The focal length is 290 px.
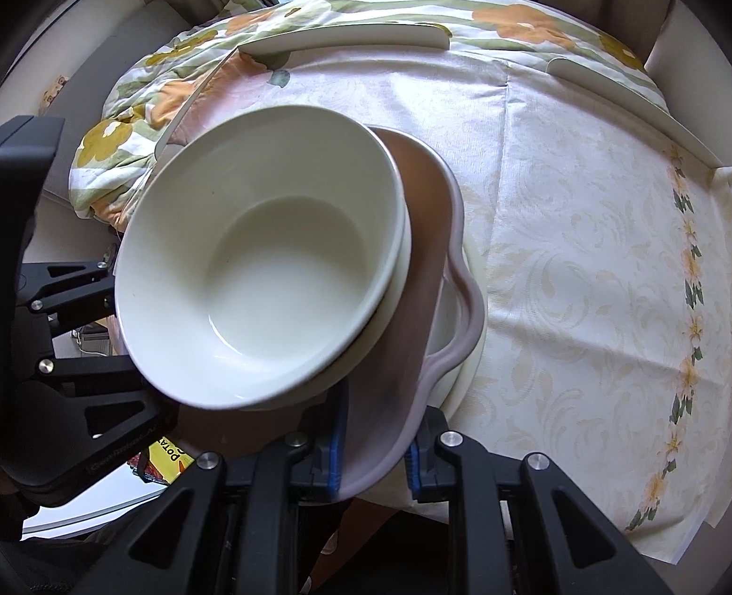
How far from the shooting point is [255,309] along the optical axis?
4.53 inches

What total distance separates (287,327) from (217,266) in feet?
0.163

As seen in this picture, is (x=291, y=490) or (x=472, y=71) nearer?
(x=291, y=490)

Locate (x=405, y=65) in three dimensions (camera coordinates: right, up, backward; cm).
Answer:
(3.6, 22.1, -20.8)

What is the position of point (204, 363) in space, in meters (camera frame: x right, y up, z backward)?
(-0.063, -0.025, -0.098)

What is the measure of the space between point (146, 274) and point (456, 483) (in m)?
0.133

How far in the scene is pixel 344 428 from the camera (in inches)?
3.29

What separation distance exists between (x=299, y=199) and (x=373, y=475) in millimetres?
113

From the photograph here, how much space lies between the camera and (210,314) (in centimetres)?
11.8

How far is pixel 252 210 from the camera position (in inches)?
4.99

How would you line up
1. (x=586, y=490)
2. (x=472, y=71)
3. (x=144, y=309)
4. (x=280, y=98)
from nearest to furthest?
(x=144, y=309)
(x=586, y=490)
(x=472, y=71)
(x=280, y=98)

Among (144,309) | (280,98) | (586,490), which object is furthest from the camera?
(280,98)

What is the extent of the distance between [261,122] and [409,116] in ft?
0.479

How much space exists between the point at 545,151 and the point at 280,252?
0.203 m

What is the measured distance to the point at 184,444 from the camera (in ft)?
0.319

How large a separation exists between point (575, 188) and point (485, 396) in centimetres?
16.3

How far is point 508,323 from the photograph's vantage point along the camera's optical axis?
0.501 feet

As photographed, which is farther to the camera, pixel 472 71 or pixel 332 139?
pixel 472 71

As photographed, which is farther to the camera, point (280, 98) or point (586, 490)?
point (280, 98)

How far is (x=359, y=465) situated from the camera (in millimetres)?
76

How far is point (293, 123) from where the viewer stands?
97 millimetres

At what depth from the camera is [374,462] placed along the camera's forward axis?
0.073m

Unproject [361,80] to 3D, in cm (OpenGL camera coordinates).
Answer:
(-0.5, 20.2, -21.5)
